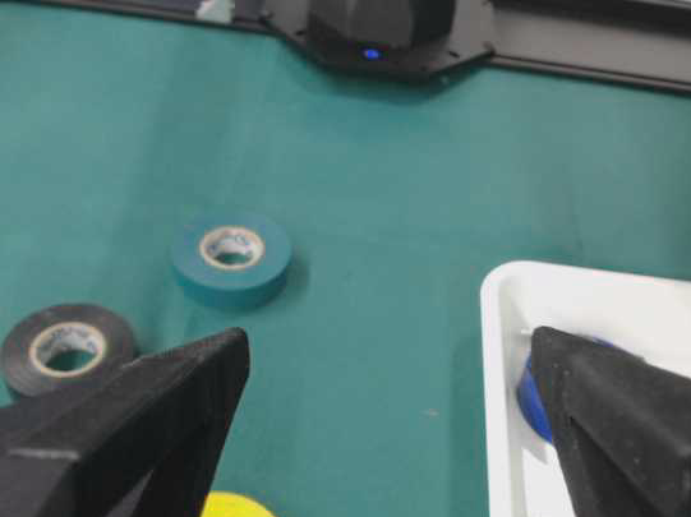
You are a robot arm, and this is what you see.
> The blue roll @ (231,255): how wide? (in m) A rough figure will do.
0.07
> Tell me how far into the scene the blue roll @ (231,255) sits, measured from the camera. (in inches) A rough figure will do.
20
